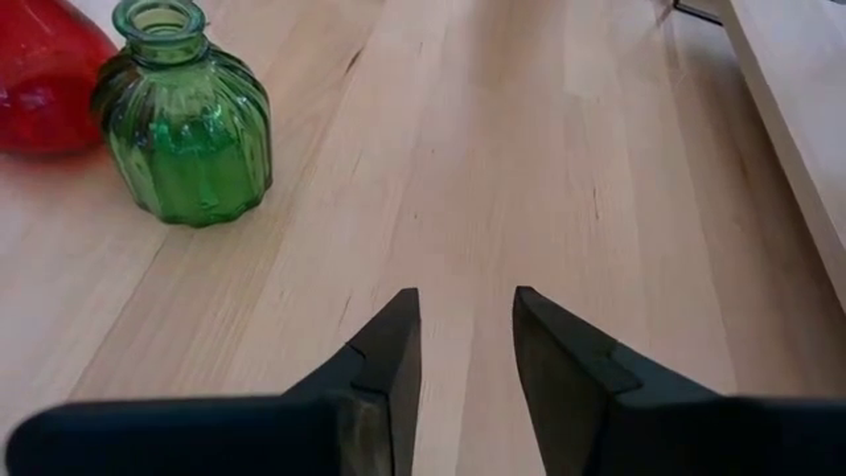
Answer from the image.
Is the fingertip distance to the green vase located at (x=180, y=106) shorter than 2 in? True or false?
False
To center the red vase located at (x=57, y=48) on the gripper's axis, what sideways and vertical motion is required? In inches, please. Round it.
The sideways and vertical offset from the gripper's axis to the red vase located at (x=57, y=48) is 6 in left and 3 in up.
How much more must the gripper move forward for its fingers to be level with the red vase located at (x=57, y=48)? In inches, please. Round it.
4 in in the pointing direction.
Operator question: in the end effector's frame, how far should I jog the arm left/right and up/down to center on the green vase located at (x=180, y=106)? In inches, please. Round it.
It's 4 in left and 2 in up in the gripper's frame.
